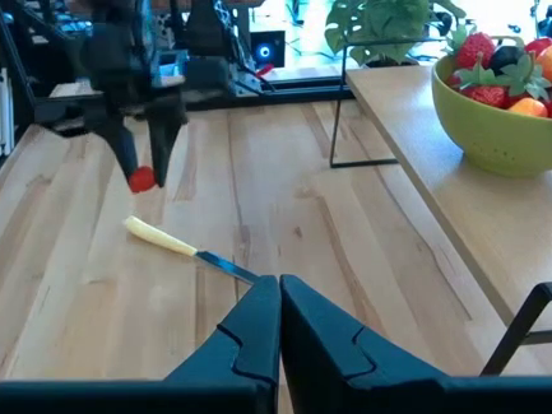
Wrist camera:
- the bowl located at (536,121) offset from the jaw tips along pointing direction (m): 0.179
- the bowl located at (536,121) lateral position vs fingertips (m): 0.178 right
